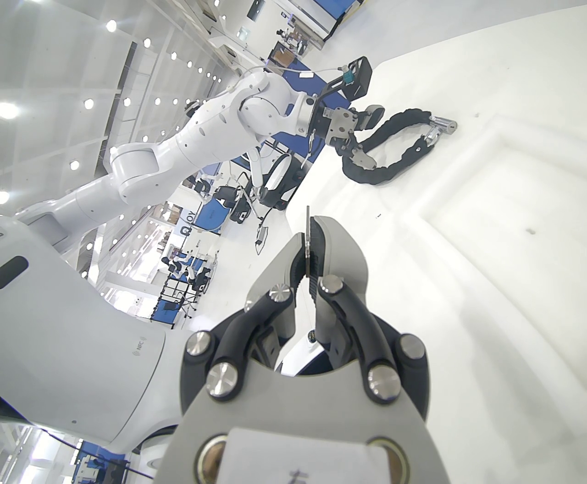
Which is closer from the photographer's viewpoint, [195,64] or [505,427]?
[505,427]

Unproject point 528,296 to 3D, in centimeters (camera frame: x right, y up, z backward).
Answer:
(20.2, -5.8, -19.0)

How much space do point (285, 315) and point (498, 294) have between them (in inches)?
9.19

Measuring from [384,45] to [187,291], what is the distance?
5.095 m

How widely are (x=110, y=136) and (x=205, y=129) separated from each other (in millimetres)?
6099

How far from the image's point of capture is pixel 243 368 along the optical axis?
0.202 ft

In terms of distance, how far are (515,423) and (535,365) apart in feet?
0.164

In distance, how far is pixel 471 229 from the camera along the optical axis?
0.846 ft

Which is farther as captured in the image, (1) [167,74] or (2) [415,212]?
(1) [167,74]

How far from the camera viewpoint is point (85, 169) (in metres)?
4.175

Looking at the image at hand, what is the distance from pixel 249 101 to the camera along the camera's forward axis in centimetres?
38.9

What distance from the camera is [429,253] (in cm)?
29.0

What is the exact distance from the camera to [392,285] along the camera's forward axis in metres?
0.317

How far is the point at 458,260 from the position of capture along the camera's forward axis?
253mm

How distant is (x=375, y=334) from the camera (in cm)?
6.9

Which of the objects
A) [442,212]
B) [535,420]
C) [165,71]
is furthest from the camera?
[165,71]

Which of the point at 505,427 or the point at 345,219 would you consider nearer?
the point at 505,427

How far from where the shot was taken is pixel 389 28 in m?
2.478

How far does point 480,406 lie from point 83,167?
20.563 ft

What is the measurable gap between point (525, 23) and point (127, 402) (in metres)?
0.878

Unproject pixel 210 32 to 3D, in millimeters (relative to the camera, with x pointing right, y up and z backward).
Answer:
(-2585, 5519, -5688)

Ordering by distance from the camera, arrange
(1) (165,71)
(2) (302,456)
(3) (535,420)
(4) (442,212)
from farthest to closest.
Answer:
(1) (165,71) → (4) (442,212) → (3) (535,420) → (2) (302,456)

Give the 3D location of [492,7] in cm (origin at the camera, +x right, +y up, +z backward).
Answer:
(117.0, 140.8, -121.9)
